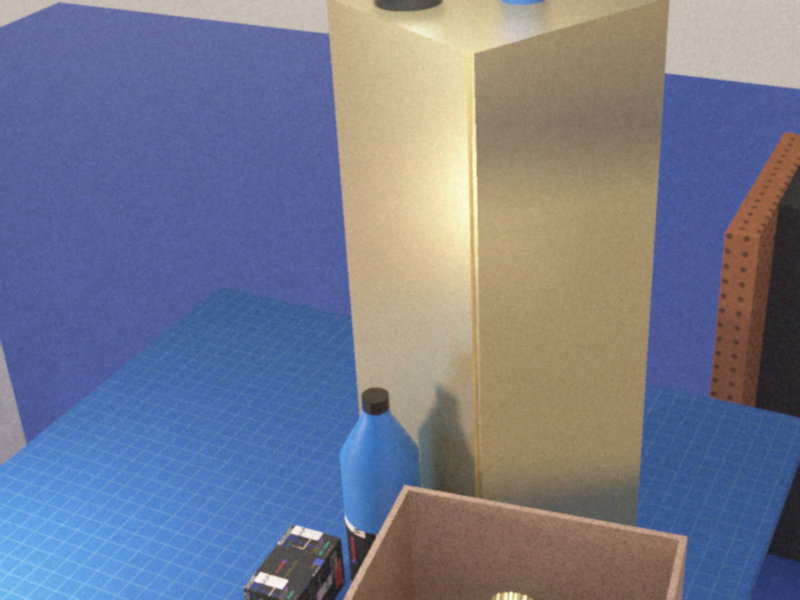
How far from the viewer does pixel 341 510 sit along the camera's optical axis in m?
1.626

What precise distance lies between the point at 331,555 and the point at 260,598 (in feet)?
0.333

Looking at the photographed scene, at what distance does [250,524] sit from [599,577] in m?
0.524

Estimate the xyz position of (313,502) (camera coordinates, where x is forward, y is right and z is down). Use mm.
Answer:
(1643, -116, 272)

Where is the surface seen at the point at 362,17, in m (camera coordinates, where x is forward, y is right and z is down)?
(1.199, -0.037, -0.277)

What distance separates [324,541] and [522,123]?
1.951 ft

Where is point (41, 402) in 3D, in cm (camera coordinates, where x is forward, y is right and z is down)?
(349.7, -102.6, 29.3)

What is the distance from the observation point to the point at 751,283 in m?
2.320

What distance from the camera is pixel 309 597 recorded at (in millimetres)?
1412

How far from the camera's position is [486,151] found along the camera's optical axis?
1.125 meters

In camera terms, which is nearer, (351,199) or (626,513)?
(351,199)

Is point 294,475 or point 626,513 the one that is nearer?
point 626,513

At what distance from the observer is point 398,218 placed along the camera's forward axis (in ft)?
4.163

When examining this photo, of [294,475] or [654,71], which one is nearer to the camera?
[654,71]

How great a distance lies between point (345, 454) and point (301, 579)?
7.09 inches

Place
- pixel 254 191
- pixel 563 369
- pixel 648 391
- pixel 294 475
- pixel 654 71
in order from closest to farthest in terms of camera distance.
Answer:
1. pixel 654 71
2. pixel 563 369
3. pixel 294 475
4. pixel 648 391
5. pixel 254 191

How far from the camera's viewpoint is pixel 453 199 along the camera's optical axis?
3.835 feet

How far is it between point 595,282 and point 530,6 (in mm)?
297

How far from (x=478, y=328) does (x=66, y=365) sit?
2.678 metres

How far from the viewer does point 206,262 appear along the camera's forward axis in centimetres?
418.5

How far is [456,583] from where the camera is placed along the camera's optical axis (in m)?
1.352

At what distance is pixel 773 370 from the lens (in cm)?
257.8

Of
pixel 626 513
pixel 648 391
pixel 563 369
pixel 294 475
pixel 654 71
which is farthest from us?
pixel 648 391
